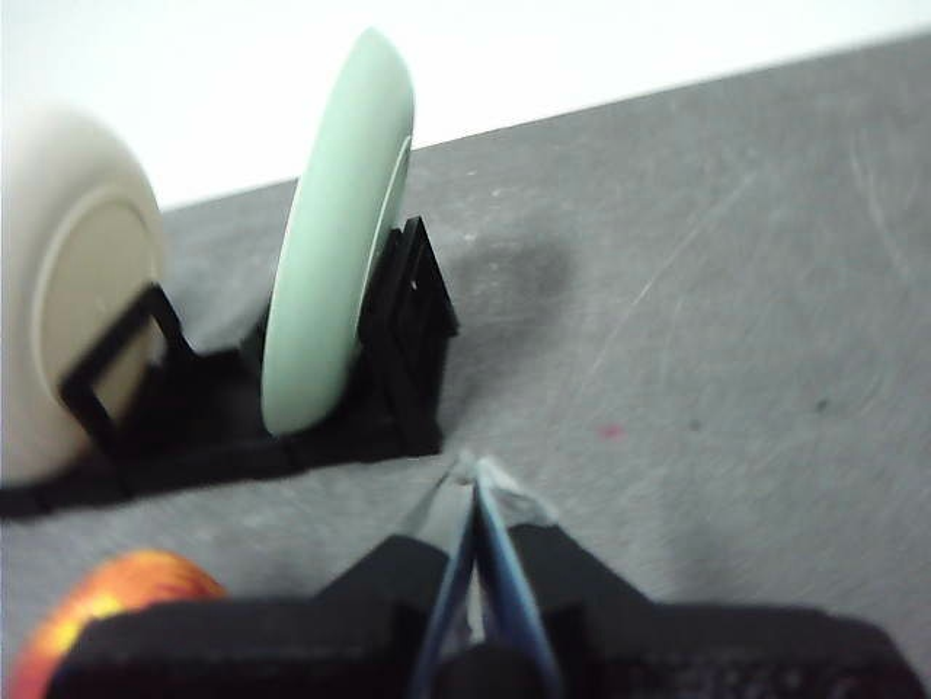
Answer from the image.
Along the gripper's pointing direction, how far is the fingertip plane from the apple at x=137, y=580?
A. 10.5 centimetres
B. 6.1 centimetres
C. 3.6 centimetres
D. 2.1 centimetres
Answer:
B
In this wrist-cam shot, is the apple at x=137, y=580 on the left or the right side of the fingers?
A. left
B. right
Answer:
A
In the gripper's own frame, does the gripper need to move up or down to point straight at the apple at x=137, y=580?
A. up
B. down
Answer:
B
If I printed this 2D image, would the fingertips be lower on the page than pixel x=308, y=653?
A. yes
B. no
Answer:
B
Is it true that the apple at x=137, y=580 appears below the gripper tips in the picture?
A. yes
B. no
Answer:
A
